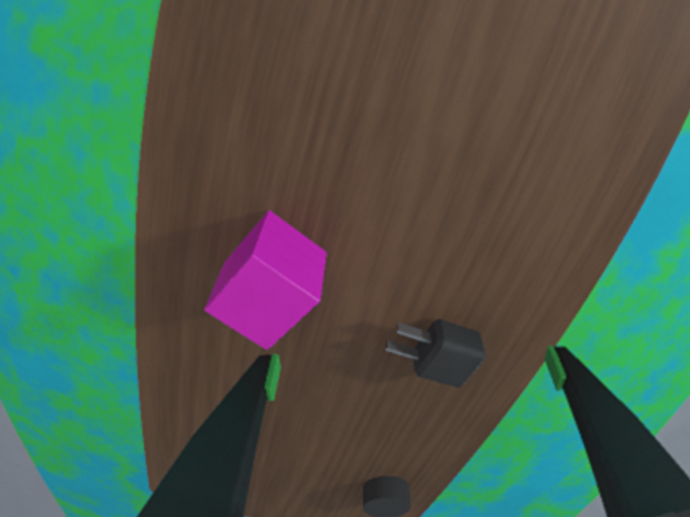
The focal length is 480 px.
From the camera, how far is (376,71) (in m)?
0.171

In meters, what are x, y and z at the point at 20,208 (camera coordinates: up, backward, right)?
(0.024, -0.212, -0.173)

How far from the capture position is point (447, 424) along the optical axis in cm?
28.7

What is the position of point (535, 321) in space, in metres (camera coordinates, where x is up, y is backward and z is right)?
(-0.034, -0.238, 0.101)

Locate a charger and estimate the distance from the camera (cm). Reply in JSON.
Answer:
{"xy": [442, 352], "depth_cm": 22.2}

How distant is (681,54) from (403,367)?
0.695 feet

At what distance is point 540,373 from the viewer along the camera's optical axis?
0.856ft

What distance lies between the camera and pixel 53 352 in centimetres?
27.1

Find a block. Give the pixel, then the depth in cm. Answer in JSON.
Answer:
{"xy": [268, 282], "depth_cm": 18.3}

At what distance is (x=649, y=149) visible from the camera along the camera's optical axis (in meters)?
0.181

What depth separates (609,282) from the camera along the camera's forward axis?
22.3cm

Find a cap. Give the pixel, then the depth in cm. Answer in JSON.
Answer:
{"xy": [386, 496], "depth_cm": 30.9}

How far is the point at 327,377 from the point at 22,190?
19.6 cm

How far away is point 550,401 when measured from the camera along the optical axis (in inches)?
10.86

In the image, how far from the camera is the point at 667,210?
0.649 ft

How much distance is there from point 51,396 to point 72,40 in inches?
10.15
